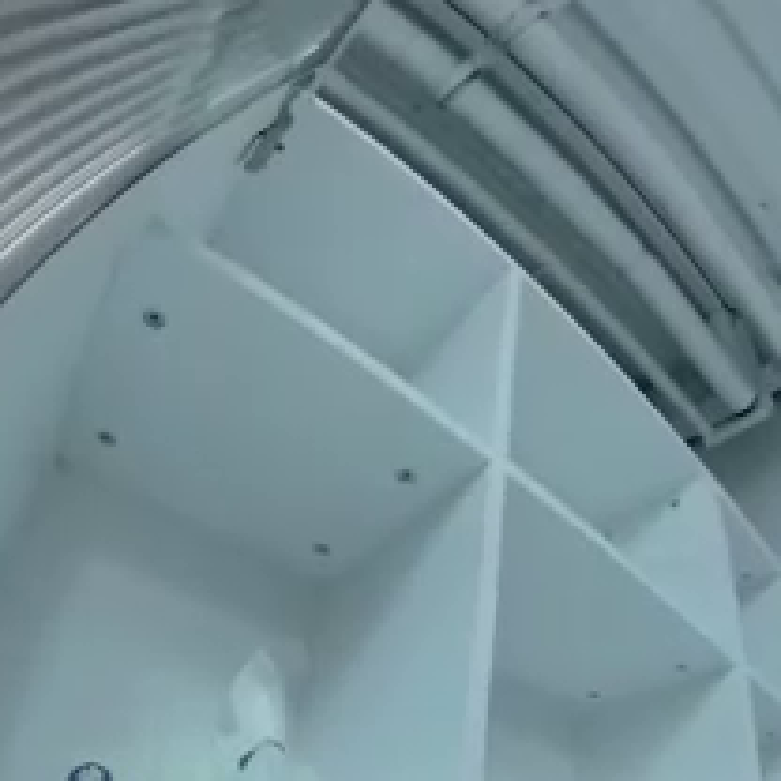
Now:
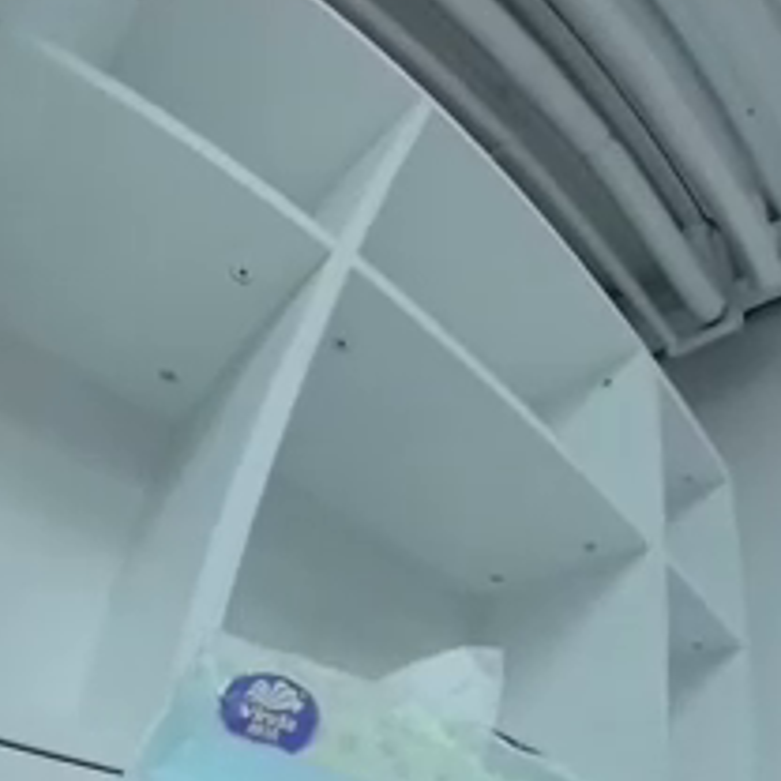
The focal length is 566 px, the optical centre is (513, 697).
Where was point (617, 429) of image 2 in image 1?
[689, 550]
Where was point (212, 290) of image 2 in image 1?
[372, 484]
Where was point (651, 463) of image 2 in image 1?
[724, 582]
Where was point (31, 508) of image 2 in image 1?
[203, 673]
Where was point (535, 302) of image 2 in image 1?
[608, 438]
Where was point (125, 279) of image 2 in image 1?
[288, 471]
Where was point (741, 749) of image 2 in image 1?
out of view
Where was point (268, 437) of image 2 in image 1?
[480, 650]
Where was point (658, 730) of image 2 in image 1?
out of view
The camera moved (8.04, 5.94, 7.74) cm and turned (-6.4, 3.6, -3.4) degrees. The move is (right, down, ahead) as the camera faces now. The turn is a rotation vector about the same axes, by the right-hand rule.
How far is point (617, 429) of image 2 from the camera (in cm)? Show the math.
In image 1: (689, 550)
Lens distortion: too large to triangulate
Estimated depth: about 67.2 cm
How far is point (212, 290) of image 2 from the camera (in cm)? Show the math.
In image 1: (372, 484)
Lens distortion: too large to triangulate
Estimated depth: about 30.8 cm
